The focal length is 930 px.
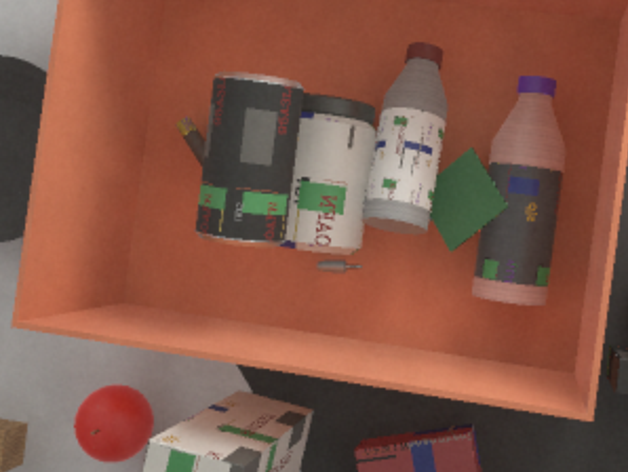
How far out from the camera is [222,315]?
81.2cm

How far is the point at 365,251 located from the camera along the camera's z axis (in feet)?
2.569

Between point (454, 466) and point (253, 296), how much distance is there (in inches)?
8.66

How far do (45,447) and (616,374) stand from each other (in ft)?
1.642

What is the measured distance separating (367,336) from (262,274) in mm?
104

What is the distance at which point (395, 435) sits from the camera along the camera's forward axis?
0.779 meters

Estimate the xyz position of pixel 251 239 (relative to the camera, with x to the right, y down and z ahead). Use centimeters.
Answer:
(-4.3, 0.2, 66.7)

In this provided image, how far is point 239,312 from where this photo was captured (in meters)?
0.809

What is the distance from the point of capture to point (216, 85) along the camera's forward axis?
67.2cm

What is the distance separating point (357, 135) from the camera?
71.6cm

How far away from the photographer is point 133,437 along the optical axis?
78.4 cm

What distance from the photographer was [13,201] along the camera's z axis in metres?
0.857

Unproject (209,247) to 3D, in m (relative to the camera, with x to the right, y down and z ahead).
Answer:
(-0.089, 0.010, 0.815)

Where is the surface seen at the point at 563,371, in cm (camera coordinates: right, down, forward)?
(20.3, 11.1, 74.6)

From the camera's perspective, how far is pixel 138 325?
0.718m
